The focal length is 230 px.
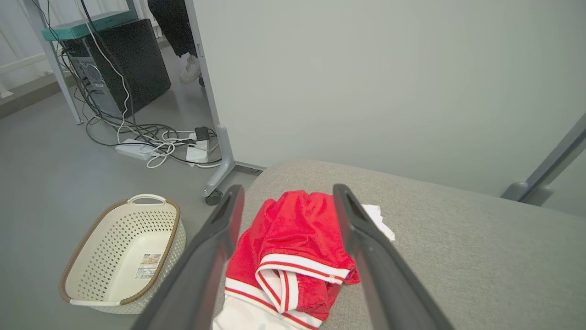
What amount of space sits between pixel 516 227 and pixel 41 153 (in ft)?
6.13

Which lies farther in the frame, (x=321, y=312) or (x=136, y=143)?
(x=136, y=143)

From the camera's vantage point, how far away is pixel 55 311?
0.57 metres

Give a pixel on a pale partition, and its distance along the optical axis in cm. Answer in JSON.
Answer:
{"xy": [366, 82], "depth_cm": 54.2}

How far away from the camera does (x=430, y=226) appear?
1.082 feet

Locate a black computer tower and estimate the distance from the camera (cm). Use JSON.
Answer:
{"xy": [123, 64], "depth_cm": 115.7}

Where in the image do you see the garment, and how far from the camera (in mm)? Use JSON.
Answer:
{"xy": [293, 247], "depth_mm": 239}

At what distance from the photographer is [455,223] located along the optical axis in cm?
33.4

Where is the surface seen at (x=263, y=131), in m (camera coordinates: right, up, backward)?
(-0.095, 0.107, -0.726)

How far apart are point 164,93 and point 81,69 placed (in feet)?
1.92

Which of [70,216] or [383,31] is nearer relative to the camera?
[383,31]

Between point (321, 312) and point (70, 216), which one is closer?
point (321, 312)

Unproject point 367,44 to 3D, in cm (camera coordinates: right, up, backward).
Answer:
(16.5, 26.6, -49.2)

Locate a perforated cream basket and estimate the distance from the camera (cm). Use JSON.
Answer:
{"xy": [175, 243], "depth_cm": 59.9}

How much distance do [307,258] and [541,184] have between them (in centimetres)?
73.6

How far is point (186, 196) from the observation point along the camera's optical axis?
87.4cm

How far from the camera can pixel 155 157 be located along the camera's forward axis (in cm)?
106.2

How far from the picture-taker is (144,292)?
0.48m

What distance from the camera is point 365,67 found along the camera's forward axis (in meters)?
0.52

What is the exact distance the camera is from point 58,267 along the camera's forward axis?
0.68 meters

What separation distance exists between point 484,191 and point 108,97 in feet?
5.39
